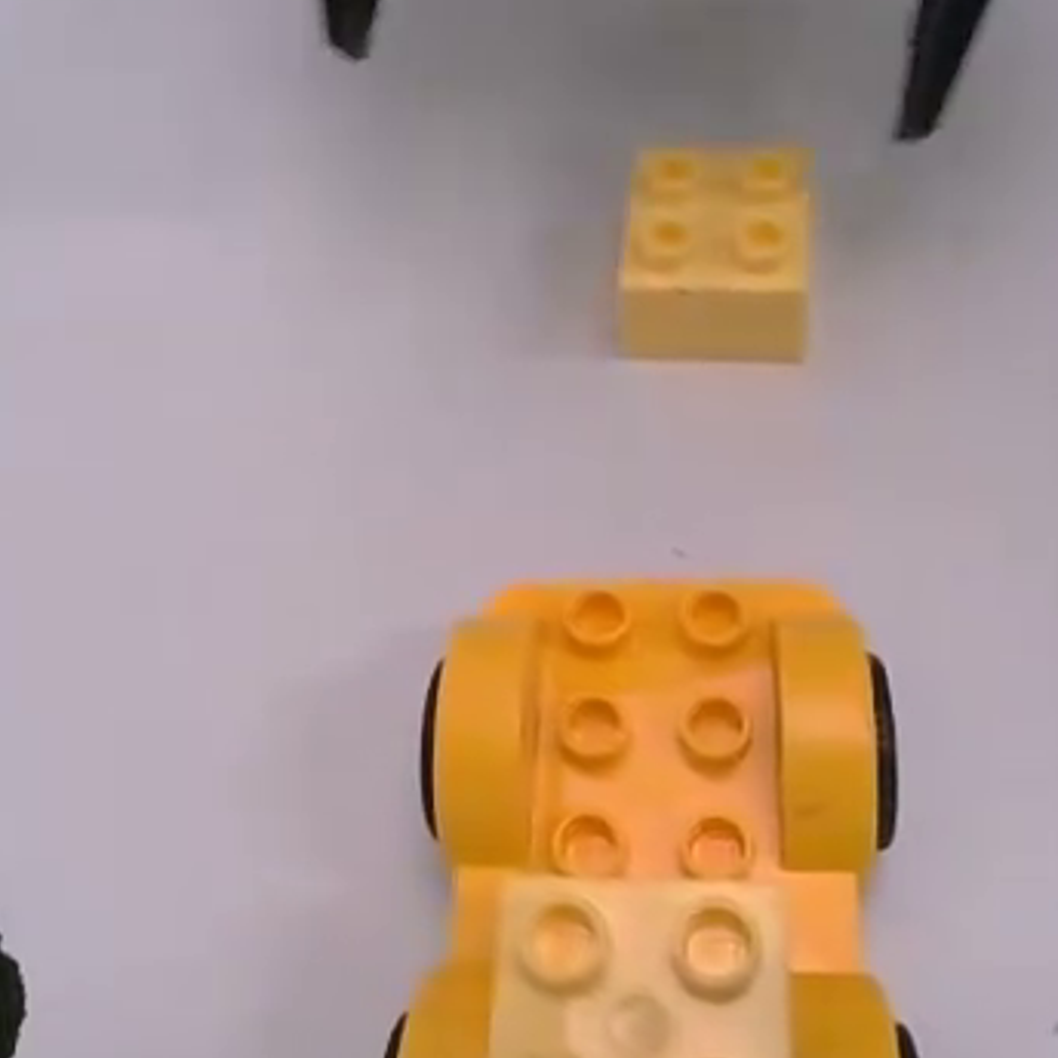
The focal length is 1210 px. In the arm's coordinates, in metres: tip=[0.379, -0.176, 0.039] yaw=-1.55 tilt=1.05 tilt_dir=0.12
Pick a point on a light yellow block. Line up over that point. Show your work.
Light yellow block: at (638, 1034)
Where the gripper would land: (646, 1045)
Gap right in the picture: about -0.001 m
Gap up in the picture: about 0.001 m
Picture right, in the arm's axes = (cos(yaw), sin(yaw)) = (cos(-1.55), sin(-1.55)) = (0.021, -1.000)
Picture up, in the arm's axes = (-sin(yaw), cos(yaw)) = (1.000, 0.021)
Move = gap right * picture right + gap up * picture up = -0.001 * (0.021, -1.000) + 0.001 * (1.000, 0.021) = (0.001, 0.001) m
Target = tip + move = (0.379, -0.176) + (0.001, 0.001) = (0.380, -0.175) m
Distance to move = sqrt(0.001^2 + 0.001^2) = 0.001 m
Lined up to begin with (within 0.02 m)? 0.001 < 0.02, so yes
